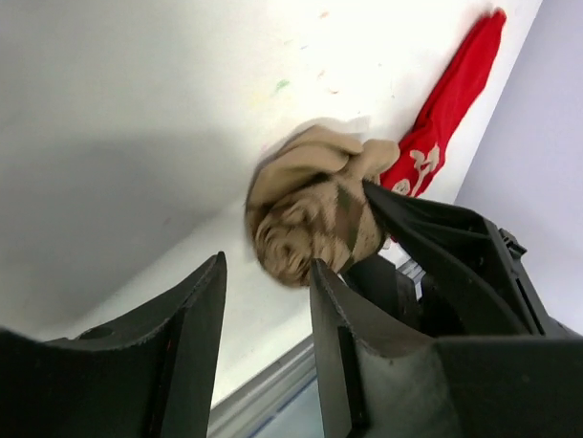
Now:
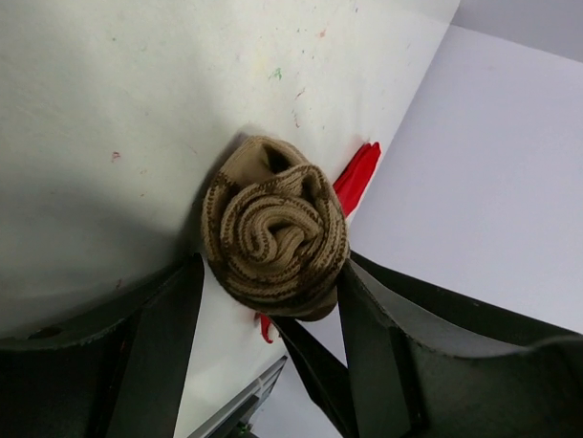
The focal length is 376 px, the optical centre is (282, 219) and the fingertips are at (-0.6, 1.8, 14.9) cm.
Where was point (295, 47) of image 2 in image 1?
[291, 53]
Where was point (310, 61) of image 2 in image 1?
[319, 44]
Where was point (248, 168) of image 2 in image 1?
[271, 186]
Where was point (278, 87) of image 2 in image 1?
[289, 91]
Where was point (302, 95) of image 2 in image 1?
[326, 71]
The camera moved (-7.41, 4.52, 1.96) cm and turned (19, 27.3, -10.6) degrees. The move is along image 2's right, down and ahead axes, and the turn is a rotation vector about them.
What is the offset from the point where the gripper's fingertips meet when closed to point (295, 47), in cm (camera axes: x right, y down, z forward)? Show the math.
In image 1: (291, 53)
Lens distortion: small
With the camera's turn undone = (291, 53) rotated by (-19, -27.3, 10.6) degrees = (127, 168)
Shift in x = 127 − 295 = -168 px
Pixels from centre = 127 − 282 = -155 px
Depth = (focal length × move right − pixels from centre × move ahead) ÷ shift = (376 × (-7.41) − (-155) × 1.96) ÷ (-168) = (-2786.16 − (-303.8)) ÷ (-168) = -2482.36 ÷ (-168) = 14.8 cm
Right of the camera = (x − centre x) × depth ÷ focal length = (295 − 282) × 14.8 ÷ 376 = 0.5 cm
Down from the camera = (y − centre y) × depth ÷ focal length = (47 − 219) × 14.8 ÷ 376 = -6.8 cm
From the fingertips = (right, down, depth) − fingertips = (0.5, -6.8, 14.8) − (-0.6, 1.8, 14.9) = (1.1, -8.6, -0.1) cm
If I closed now, would that point be between the fingertips? no
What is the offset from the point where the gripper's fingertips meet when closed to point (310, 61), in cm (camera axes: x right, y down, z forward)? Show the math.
In image 1: (319, 44)
Lens distortion: small
With the camera's turn undone = (319, 44) rotated by (-19, -27.3, 10.6) degrees = (157, 169)
Shift in x = 157 − 310 = -153 px
Pixels from centre = 157 − 282 = -125 px
Depth = (focal length × move right − pixels from centre × move ahead) ÷ shift = (376 × (-7.41) − (-125) × 1.96) ÷ (-153) = (-2786.16 − (-245)) ÷ (-153) = -2541.16 ÷ (-153) = 16.6 cm
Right of the camera = (x − centre x) × depth ÷ focal length = (310 − 282) × 16.6 ÷ 376 = 1.2 cm
Down from the camera = (y − centre y) × depth ÷ focal length = (61 − 219) × 16.6 ÷ 376 = -7.0 cm
From the fingertips = (right, down, depth) − fingertips = (1.2, -7.0, 16.6) − (-0.6, 1.8, 14.9) = (1.8, -8.8, 1.7) cm
If I closed now, would that point be between the fingertips? no
